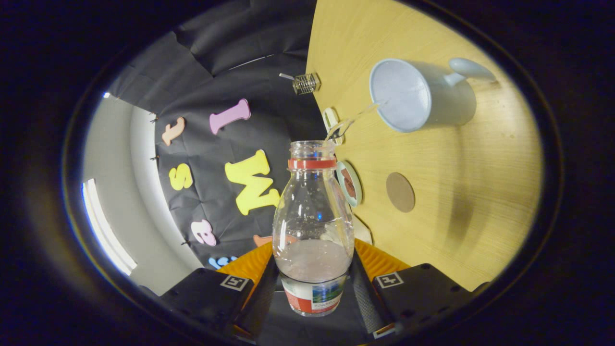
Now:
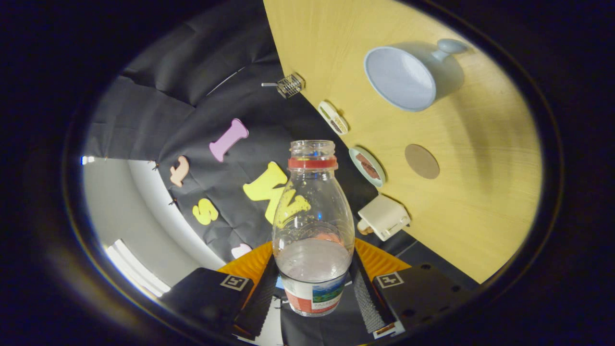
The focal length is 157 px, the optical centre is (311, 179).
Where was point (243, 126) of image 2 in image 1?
[248, 108]
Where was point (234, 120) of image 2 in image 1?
[242, 100]
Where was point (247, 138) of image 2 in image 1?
[247, 120]
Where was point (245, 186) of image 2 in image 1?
[227, 165]
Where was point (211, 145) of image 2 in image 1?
[212, 116]
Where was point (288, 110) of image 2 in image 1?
[295, 106]
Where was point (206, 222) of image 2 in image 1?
[178, 187]
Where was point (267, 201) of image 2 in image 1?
[243, 185]
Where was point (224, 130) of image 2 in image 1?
[229, 106]
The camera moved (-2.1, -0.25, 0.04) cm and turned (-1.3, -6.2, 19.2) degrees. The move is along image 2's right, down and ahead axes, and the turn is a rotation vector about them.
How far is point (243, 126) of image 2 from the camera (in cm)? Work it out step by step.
Match in image 1: (248, 108)
Lens distortion: too large to triangulate
Estimated depth ≈ 81.0 cm
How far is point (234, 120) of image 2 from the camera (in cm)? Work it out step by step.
Match in image 1: (242, 100)
Lens distortion: too large to triangulate
Estimated depth ≈ 80.7 cm
